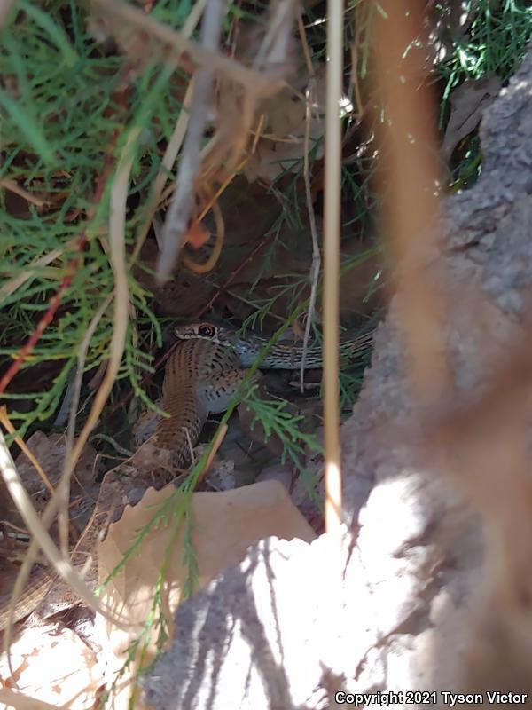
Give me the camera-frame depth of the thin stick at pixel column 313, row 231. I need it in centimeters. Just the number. 48
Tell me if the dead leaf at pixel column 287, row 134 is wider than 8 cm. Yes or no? no
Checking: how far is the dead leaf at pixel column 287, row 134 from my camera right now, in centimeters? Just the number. 54
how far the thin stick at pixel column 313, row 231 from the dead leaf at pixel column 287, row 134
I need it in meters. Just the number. 0.08
